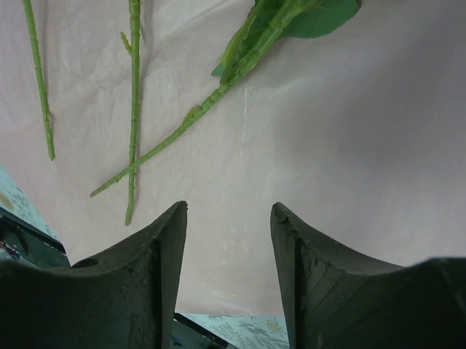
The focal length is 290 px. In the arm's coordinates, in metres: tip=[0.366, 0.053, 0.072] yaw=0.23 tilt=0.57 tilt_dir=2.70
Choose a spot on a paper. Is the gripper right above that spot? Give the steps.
Paper: pixel (344, 129)
Going straight down, the gripper lands at: (267, 160)
Gap right in the image ≈ 0.044 m
Gap up in the image ≈ 0.032 m
Image right, in the arm's axes = (cos(yaw), sin(yaw)) = (cos(0.23), sin(0.23)) = (0.974, 0.228)
Image up, in the arm's axes = (-sin(yaw), cos(yaw)) = (-0.228, 0.974)
Move = gap right * image right + gap up * image up = 0.044 * (0.974, 0.228) + 0.032 * (-0.228, 0.974) = (0.036, 0.041) m
Target = tip + move = (0.366, 0.053) + (0.036, 0.041) = (0.402, 0.094) m
Distance to move = sqrt(0.036^2 + 0.041^2) = 0.055 m
Lined up (within 0.02 m)? 0.055 >= 0.02, so no
